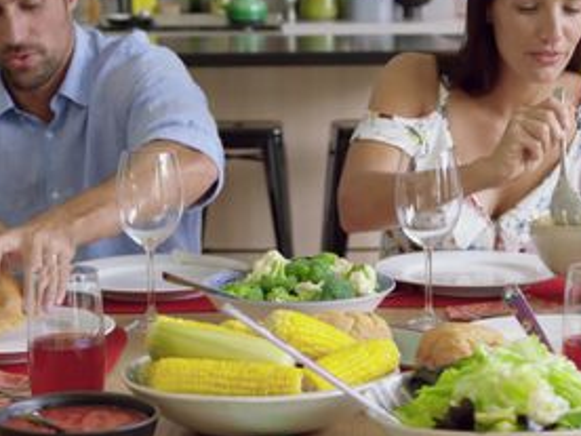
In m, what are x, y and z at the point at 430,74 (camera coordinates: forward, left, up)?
(2.72, -0.24, 0.24)

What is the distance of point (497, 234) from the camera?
2547mm

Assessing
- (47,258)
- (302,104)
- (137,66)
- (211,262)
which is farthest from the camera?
(302,104)

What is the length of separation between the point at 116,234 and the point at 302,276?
485 mm

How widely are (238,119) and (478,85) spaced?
7.51ft

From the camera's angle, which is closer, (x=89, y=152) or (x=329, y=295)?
(x=329, y=295)

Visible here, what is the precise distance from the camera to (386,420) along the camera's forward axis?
1290 millimetres

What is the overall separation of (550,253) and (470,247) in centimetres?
59

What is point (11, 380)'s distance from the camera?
1655 mm

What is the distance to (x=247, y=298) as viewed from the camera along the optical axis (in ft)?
6.08

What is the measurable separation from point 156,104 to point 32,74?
0.67 ft

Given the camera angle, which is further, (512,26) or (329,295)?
(512,26)

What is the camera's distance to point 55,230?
1.92 metres

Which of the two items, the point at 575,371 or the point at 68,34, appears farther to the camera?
the point at 68,34

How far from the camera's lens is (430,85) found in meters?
2.71

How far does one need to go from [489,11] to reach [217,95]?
2358 mm

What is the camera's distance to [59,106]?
2623 mm

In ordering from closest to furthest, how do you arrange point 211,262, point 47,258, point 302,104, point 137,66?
point 47,258 < point 211,262 < point 137,66 < point 302,104

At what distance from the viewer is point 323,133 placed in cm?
496

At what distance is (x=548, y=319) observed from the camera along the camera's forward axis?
1839mm

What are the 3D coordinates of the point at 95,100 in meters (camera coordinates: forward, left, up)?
(2.61, 0.32, 0.19)

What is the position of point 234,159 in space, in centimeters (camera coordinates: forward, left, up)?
(491, 17, 18)

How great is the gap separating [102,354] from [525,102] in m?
1.28
